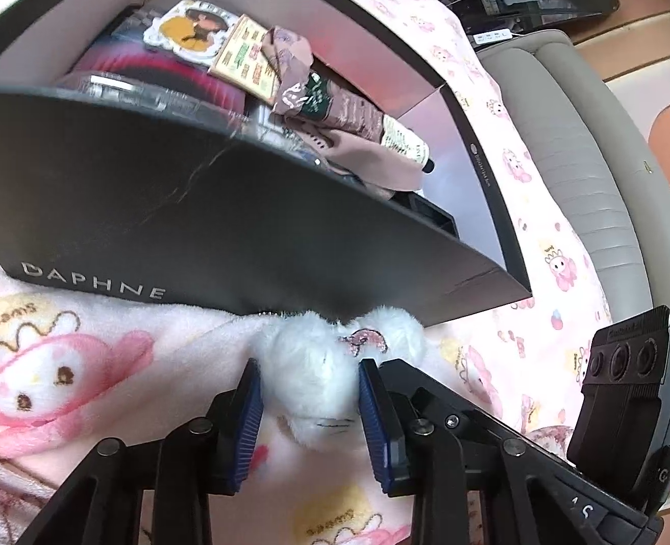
Along the camera's viewing axis, point column 335, row 428 is 0.125 m out.
Between point column 360, row 340 and point column 271, row 108, the one lying at greater depth is point column 271, row 108.
Looking through the camera, point column 219, row 351 is about 0.124 m away.
The z-distance from the camera to point column 489, row 175 is 0.231 m.
